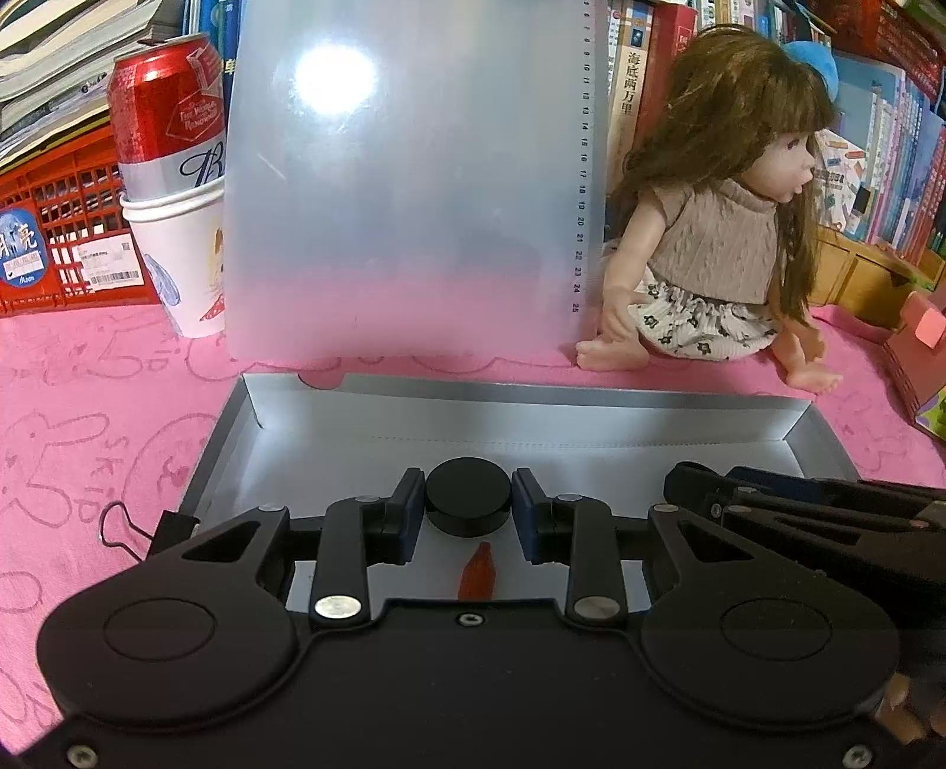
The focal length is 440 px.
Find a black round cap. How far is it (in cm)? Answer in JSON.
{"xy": [467, 494], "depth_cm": 15.7}
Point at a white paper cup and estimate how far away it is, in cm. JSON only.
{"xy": [180, 251], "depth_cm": 20.5}
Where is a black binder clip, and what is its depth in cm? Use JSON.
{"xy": [127, 529], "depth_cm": 14.4}
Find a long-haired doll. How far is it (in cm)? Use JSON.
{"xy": [709, 236], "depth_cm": 25.1}
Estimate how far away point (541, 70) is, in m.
0.223
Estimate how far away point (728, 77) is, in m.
0.173
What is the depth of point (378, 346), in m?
0.252
